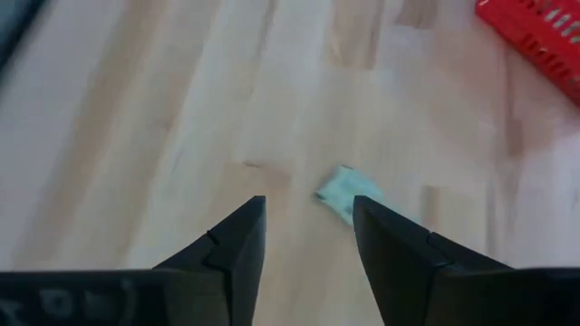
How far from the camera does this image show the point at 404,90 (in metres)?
0.22

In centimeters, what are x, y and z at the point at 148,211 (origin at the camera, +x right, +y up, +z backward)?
(-9.4, -3.4, -19.9)

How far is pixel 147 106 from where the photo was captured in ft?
0.74

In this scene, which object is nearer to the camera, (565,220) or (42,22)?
(565,220)

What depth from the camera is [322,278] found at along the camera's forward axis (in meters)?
0.18

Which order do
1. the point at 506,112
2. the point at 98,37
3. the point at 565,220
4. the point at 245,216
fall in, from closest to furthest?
the point at 245,216, the point at 565,220, the point at 506,112, the point at 98,37

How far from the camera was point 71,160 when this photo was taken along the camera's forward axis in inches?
8.34

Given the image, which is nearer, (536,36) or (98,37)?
(536,36)

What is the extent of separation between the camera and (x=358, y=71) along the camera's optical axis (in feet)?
0.76

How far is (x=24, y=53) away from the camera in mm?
243

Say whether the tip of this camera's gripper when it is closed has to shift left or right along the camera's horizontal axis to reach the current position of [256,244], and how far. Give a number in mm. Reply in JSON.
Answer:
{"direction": "left", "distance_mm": 19}

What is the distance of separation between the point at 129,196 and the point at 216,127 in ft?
0.25

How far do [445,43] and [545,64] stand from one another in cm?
7.1

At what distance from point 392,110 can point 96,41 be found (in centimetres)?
24.9

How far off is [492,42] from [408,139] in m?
0.12

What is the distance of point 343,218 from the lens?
0.19 metres

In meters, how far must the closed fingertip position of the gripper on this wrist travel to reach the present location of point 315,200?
0.09

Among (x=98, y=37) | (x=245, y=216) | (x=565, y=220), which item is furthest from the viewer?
(x=98, y=37)

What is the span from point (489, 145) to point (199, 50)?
0.23 meters

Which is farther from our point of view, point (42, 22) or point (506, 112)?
point (42, 22)

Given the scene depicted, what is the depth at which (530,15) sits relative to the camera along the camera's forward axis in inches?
8.10

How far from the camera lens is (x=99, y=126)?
220 millimetres

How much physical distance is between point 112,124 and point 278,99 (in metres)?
0.13

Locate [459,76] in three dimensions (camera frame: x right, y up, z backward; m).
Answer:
(0.133, 0.066, -0.227)

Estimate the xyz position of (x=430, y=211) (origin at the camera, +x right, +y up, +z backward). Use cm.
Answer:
(9.4, -3.3, -19.4)

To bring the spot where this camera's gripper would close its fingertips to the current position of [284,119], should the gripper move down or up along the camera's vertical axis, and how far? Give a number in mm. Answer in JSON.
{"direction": "up", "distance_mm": 49}

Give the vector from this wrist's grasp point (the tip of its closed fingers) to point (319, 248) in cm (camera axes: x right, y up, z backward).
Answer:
(1.0, -3.7, -7.9)
